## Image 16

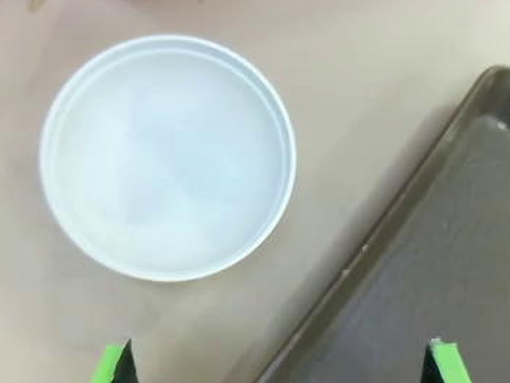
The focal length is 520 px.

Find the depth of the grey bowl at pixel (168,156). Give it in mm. 273 millimeters
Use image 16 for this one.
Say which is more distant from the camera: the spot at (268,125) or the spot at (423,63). the spot at (423,63)
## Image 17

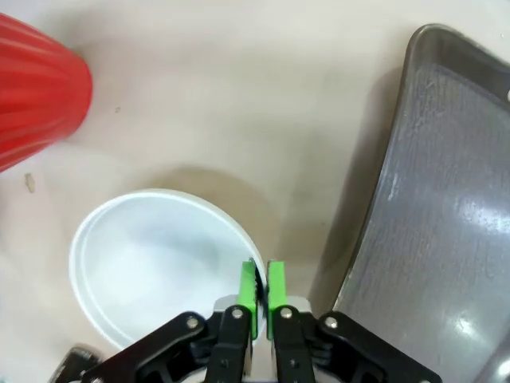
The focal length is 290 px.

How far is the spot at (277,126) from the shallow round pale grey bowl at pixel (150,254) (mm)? 110 millimeters
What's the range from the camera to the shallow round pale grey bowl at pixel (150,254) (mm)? 170 millimeters
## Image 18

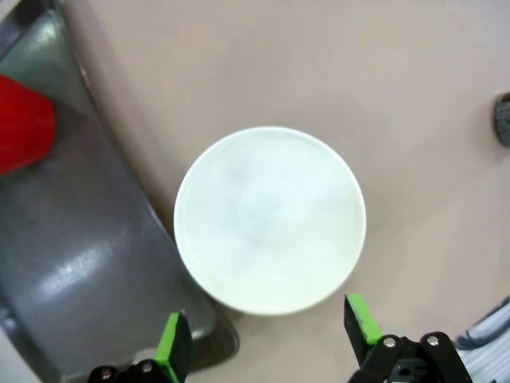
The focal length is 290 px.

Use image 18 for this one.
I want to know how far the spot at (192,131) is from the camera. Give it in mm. 191 millimeters
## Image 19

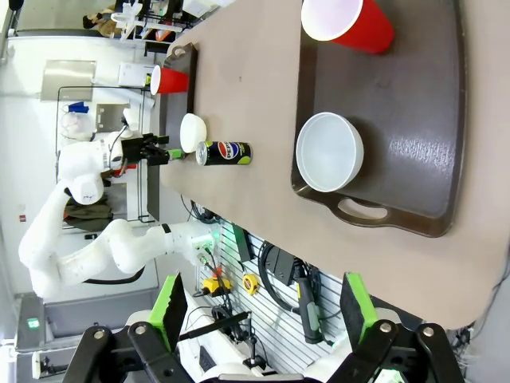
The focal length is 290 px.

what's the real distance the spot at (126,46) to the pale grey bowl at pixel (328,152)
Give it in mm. 4078 millimeters
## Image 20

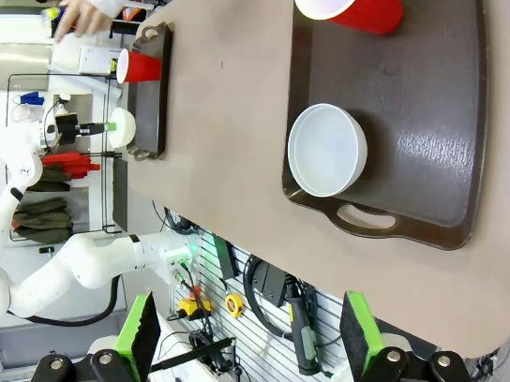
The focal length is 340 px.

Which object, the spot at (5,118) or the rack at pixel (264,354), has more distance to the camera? the spot at (5,118)
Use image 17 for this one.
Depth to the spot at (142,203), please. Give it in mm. 152 millimeters
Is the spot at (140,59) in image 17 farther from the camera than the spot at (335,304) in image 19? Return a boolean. false
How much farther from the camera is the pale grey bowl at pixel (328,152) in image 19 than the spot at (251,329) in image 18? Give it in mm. 231 millimeters
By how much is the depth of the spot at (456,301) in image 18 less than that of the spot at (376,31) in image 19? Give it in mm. 75 millimeters
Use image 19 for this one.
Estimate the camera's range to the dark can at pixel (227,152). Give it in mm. 598 millimeters
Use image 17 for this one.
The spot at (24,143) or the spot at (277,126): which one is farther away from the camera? the spot at (277,126)
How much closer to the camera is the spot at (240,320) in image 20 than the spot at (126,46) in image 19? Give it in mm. 2458 millimeters
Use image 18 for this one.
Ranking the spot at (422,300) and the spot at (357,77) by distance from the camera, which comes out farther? the spot at (422,300)
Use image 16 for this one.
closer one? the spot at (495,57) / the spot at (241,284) the spot at (241,284)
